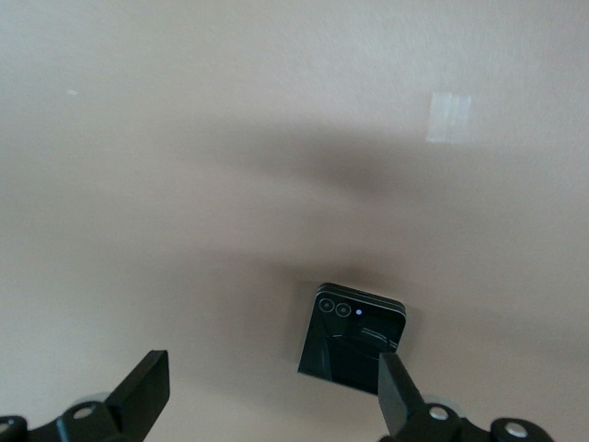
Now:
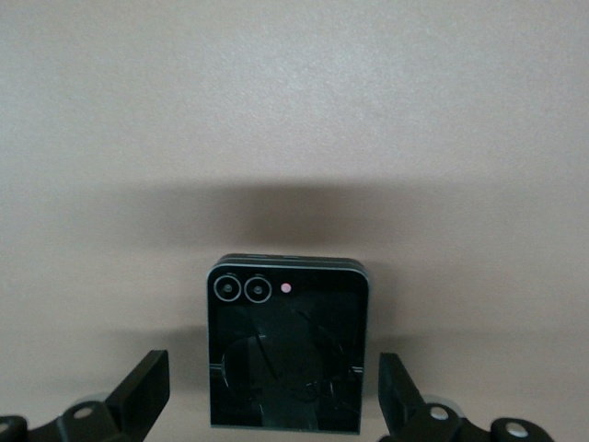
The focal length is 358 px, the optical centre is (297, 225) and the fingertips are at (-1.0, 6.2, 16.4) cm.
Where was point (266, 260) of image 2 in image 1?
[350, 293]
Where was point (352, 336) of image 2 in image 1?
[390, 345]
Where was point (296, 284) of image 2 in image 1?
[365, 311]
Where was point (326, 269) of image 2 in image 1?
[383, 307]
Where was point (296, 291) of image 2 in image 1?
[364, 315]
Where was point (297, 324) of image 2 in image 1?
[361, 332]
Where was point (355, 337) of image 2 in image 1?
[391, 346]
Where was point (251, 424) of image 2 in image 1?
[322, 377]
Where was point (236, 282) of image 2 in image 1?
[332, 303]
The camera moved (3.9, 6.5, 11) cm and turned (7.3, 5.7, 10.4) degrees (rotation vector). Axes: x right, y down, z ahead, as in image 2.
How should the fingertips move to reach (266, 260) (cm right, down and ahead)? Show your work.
Same point in image 1: (350, 293)
Lens distortion: small
Without the rotation = (350, 293) rotated by (-7.3, -5.7, -10.4) degrees = (331, 333)
Disparity in y = 333 - 260 = 73 px
Pixels from centre = 333 - 225 = 108 px
Depth = (focal length * move down - pixels from centre * move ahead) / disparity = (358 * 6.5 - 108 * 11) / 73 = (2327 - 1188) / 73 = 1139 / 73 = 15.6 cm
Right of the camera = (x - centre x) * depth / focal length = (266 - 297) * 15.6 / 358 = -1.4 cm
Down from the camera = (y - centre y) * depth / focal length = (260 - 225) * 15.6 / 358 = 1.5 cm
From the fingertips = (right, down, depth) - fingertips = (-1.4, 1.5, 15.6) - (-1.0, 6.2, 16.4) = (-0.4, -4.7, -0.8) cm
Would closing now pinch that exact spot? no
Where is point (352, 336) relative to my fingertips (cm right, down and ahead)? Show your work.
Same point in image 1: (390, 345)
Lens distortion: small
Without the rotation = (390, 345) rotated by (-7.3, -5.7, -10.4) degrees = (381, 378)
Disparity in y = 378 - 336 = 42 px
Pixels from centre = 378 - 225 = 153 px
Depth = (focal length * move down - pixels from centre * move ahead) / disparity = (358 * 6.5 - 153 * 11) / 42 = (2327 - 1683) / 42 = 644 / 42 = 15.3 cm
Right of the camera = (x - centre x) * depth / focal length = (352 - 297) * 15.3 / 358 = 2.4 cm
Down from the camera = (y - centre y) * depth / focal length = (336 - 225) * 15.3 / 358 = 4.7 cm
From the fingertips = (right, down, depth) - fingertips = (2.4, 4.7, 15.3) - (-1.0, 6.2, 16.4) = (3.4, -1.5, -1.1) cm
Would closing now pinch that exact spot? maybe
